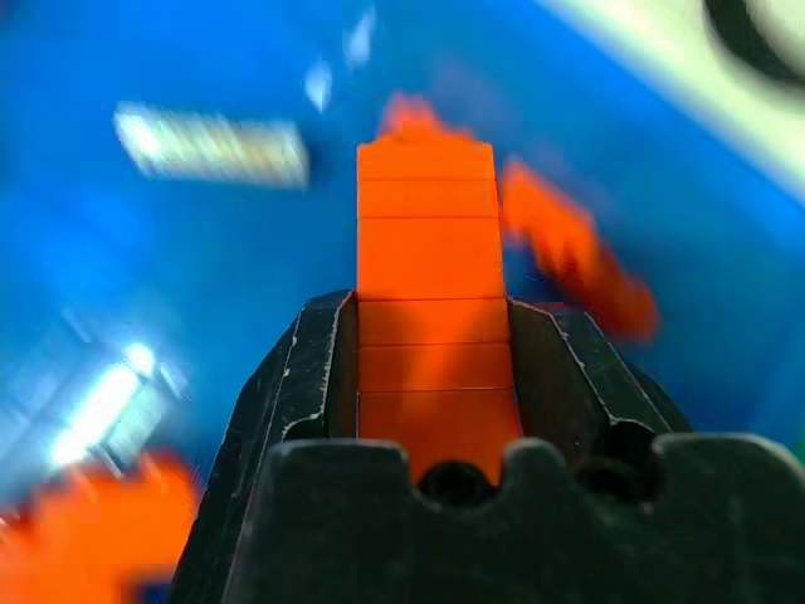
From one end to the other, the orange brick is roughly 3.1 cm.
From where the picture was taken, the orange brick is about 10.6 cm away.
